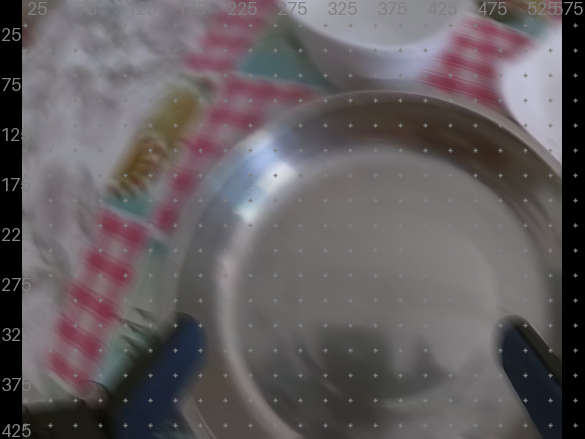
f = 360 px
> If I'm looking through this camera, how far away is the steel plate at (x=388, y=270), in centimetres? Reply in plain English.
The depth is 18.6 cm.
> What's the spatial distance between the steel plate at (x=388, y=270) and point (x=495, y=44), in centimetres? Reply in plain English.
Roughly 20.9 cm.
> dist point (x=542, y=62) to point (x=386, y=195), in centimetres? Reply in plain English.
Close to 16.6 cm.
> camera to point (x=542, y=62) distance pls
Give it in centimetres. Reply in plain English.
About 19.7 cm from the camera.
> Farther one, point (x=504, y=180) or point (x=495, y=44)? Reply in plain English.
Point (x=495, y=44) is the farther one.
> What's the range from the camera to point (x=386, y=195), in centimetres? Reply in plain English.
20.0 cm from the camera.
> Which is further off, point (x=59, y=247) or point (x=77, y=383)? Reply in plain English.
That would be point (x=59, y=247).
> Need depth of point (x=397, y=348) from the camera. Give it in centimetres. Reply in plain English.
The camera is 17.1 cm from point (x=397, y=348).
